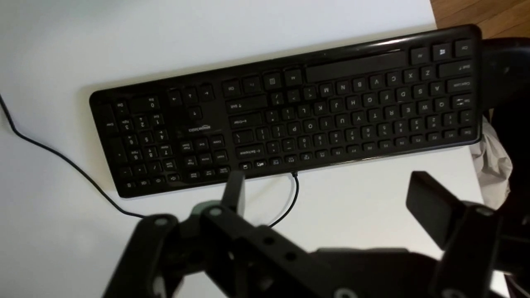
Would shoving the space bar leftward bring it closer to the middle of the picture? Answer: yes
To put the space bar at the image centre by turning the camera, should the camera turn left or right? Answer: right
